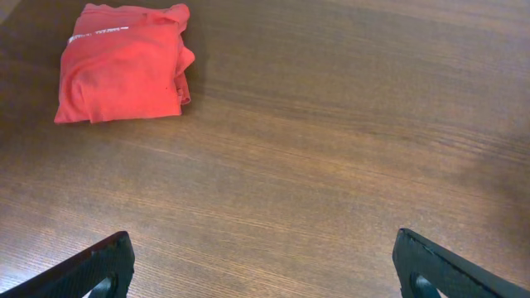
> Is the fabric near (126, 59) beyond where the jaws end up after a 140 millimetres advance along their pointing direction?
Yes
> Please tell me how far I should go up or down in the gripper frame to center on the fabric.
21 millimetres up
